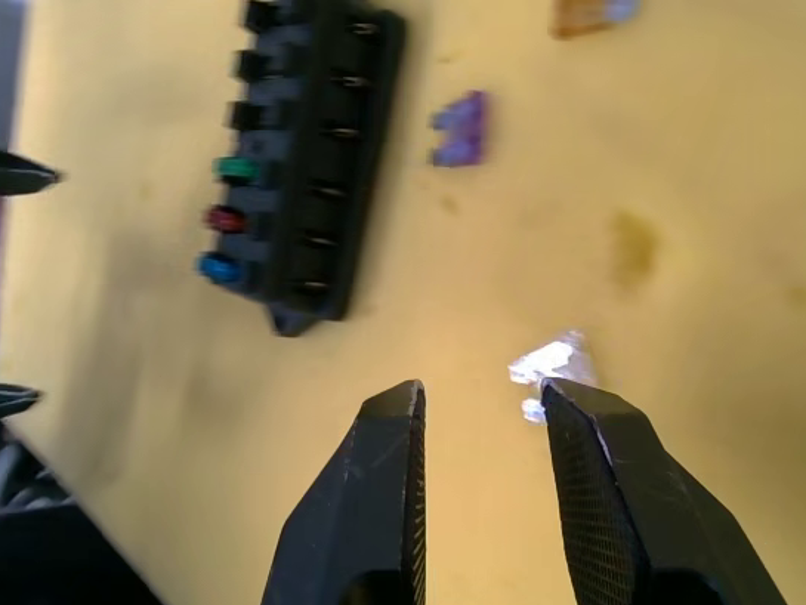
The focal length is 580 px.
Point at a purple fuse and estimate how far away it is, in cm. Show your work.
Position in the image: (460, 119)
Edges: (458, 101), (458, 166)
Apparent size = 166 - 101 = 65 px
Actual size ~ 1.8 cm
Depth = focal length * actual size / apparent size = 580 * 1.8 / 65 = 16.1 cm
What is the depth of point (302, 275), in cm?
17.0
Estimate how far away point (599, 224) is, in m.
0.130
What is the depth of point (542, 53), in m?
0.142
